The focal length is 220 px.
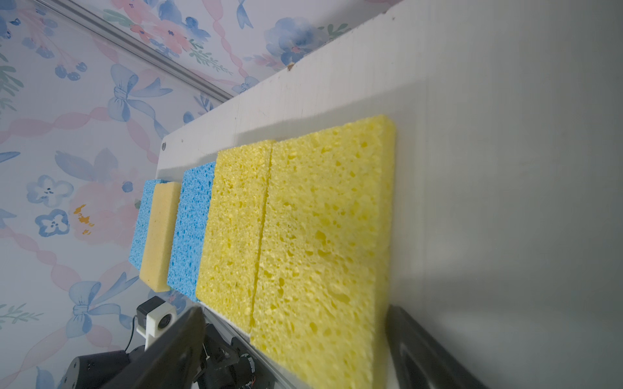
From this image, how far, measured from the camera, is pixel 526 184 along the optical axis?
0.07 metres

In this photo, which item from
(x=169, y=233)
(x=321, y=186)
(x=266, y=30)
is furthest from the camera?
(x=266, y=30)

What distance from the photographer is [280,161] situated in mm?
141

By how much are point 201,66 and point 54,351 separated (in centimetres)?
81.3

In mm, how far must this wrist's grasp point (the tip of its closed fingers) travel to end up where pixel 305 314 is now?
16

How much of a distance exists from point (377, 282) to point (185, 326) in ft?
0.25

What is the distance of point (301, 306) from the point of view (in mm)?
112

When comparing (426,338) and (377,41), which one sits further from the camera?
(377,41)

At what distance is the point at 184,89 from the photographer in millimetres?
723

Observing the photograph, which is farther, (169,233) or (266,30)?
(266,30)

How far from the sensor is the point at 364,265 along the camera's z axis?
9.3cm

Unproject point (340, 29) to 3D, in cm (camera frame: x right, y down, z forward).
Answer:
(8.5, -30.5, 43.0)

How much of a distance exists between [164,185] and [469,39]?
0.30 m

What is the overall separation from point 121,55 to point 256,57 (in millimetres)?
378

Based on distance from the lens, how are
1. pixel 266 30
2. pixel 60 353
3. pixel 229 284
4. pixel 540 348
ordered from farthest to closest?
pixel 60 353 > pixel 266 30 > pixel 229 284 > pixel 540 348

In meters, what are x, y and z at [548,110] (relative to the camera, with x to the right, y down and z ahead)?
(0.086, -0.027, 0.075)

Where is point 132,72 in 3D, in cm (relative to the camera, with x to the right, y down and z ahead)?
(-47.1, -32.6, 62.2)

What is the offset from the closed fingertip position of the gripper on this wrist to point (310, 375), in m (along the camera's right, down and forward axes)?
(0.005, 0.029, 0.008)

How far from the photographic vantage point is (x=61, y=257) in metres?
0.54

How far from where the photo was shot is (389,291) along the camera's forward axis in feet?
0.32

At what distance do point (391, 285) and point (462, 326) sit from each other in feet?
0.09

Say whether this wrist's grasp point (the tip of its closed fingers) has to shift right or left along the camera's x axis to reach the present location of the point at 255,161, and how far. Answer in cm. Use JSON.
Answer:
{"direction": "left", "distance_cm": 3.2}

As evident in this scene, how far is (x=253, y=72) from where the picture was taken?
2.099 feet

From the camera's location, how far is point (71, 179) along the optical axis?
0.54 meters

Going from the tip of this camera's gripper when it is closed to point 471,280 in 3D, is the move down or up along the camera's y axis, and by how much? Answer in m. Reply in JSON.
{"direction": "up", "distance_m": 0.021}

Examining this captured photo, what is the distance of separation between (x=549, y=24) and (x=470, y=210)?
6.7 centimetres

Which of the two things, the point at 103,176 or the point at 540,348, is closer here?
the point at 540,348
